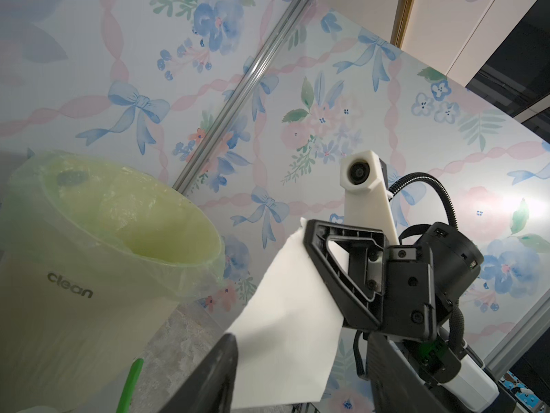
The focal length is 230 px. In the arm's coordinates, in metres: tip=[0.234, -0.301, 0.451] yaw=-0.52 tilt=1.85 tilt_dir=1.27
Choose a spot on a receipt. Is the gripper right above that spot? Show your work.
Receipt: pixel (292, 314)
Where the gripper would land: (266, 390)
Gap right in the picture ≈ -0.005 m, after correcting for the viewing angle (in raw pixels, the point is right of the landing spot)
Gap up in the picture ≈ 0.018 m
Picture right, in the arm's axes = (cos(yaw), sin(yaw)) = (cos(-0.52), sin(-0.52)) = (0.868, -0.497)
Picture up, in the arm's axes = (-sin(yaw), cos(yaw)) = (0.497, 0.868)
Move = gap right × picture right + gap up × picture up = -0.005 × (0.868, -0.497) + 0.018 × (0.497, 0.868) = (0.005, 0.018) m
Goal = tip + move = (0.234, -0.301) + (0.005, 0.018) = (0.239, -0.283) m
Distance to move = √(0.005² + 0.018²) = 0.019 m
Lined up (within 0.02 m)? 0.019 < 0.02, so yes
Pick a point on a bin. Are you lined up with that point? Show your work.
Bin: pixel (85, 257)
Where the gripper would land: (266, 390)
Gap right in the picture ≈ -0.185 m
Gap up in the picture ≈ 0.160 m
Picture right, in the arm's axes = (cos(yaw), sin(yaw)) = (cos(-0.52), sin(-0.52)) = (0.868, -0.497)
Picture up, in the arm's axes = (-sin(yaw), cos(yaw)) = (0.497, 0.868)
Move = gap right × picture right + gap up × picture up = -0.185 × (0.868, -0.497) + 0.160 × (0.497, 0.868) = (-0.081, 0.231) m
Goal = tip + move = (0.234, -0.301) + (-0.081, 0.231) = (0.153, -0.070) m
Distance to move = √((-0.081)² + 0.231²) = 0.245 m
Lined up (within 0.02 m)? 0.245 ≥ 0.02, so no
